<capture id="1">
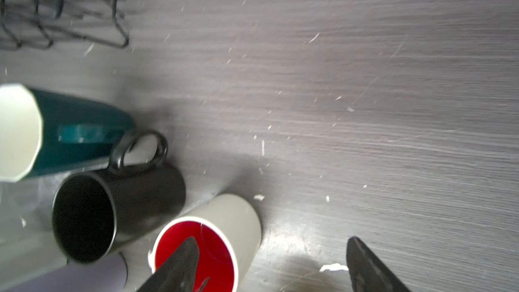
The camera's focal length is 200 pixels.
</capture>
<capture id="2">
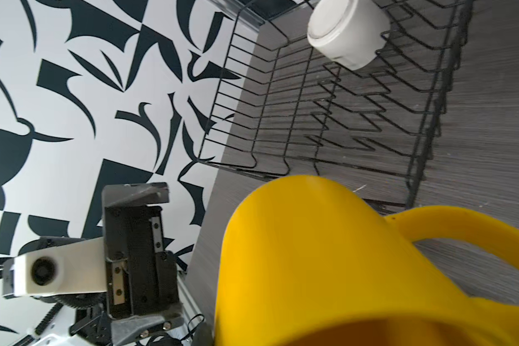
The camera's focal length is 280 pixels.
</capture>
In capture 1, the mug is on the left.
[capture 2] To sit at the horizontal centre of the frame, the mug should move left.
